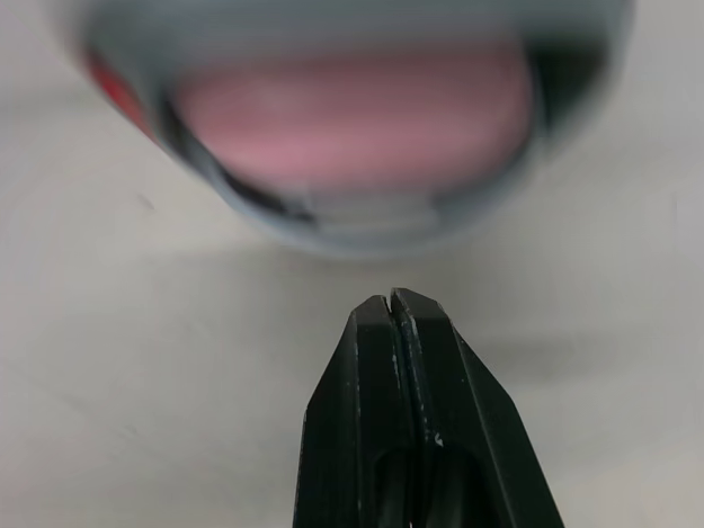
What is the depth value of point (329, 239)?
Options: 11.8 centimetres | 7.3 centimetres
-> 11.8 centimetres
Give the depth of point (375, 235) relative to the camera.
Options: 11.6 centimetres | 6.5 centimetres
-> 11.6 centimetres
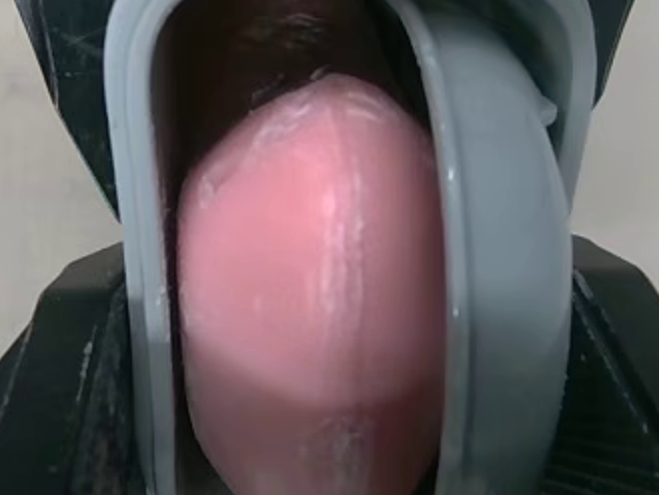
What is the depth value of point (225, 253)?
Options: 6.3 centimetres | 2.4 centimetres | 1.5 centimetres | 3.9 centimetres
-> 6.3 centimetres
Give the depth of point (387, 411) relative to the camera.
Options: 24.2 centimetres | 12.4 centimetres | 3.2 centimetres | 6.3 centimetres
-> 6.3 centimetres
